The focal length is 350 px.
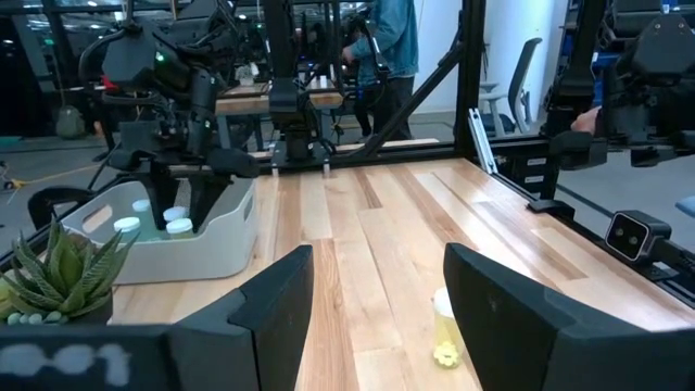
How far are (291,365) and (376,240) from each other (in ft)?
1.245

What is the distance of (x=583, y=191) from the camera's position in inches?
97.45

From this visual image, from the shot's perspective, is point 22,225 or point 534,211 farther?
point 22,225

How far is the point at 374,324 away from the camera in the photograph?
32.4cm

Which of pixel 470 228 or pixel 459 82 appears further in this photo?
pixel 459 82

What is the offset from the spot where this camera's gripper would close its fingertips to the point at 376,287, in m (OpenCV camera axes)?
(0.018, 0.074, 0.261)

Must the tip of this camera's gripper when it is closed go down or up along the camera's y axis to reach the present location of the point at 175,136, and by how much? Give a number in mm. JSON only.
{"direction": "up", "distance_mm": 89}

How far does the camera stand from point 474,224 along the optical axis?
0.484 m

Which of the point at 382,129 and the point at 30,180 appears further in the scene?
the point at 30,180

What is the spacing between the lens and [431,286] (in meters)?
0.367

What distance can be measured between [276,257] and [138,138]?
0.206 m

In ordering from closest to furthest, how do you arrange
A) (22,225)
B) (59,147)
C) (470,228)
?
(470,228), (22,225), (59,147)

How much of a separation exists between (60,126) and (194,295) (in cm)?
491.6

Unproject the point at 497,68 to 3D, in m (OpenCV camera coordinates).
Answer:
(1.380, -1.209, 3.257)

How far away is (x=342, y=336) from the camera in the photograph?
313 mm

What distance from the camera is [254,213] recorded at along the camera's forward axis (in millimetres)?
478

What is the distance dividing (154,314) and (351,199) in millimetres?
334

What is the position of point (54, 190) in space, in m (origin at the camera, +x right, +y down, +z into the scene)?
(-0.497, -0.014, 0.586)

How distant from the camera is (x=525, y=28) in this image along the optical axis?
119.29 inches

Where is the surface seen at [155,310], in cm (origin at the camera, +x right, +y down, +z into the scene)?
(-19.7, 11.3, 35.4)

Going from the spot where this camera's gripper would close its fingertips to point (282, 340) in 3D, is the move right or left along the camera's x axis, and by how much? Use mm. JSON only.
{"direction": "left", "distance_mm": 24}

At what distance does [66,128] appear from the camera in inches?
158.31

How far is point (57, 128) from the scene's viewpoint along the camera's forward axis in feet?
13.194

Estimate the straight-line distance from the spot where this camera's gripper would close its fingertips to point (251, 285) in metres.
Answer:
0.045

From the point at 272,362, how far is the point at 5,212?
11.872 feet

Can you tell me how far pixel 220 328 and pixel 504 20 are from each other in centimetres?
372.7

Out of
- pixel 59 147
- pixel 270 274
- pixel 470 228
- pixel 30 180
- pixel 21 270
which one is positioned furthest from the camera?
pixel 59 147
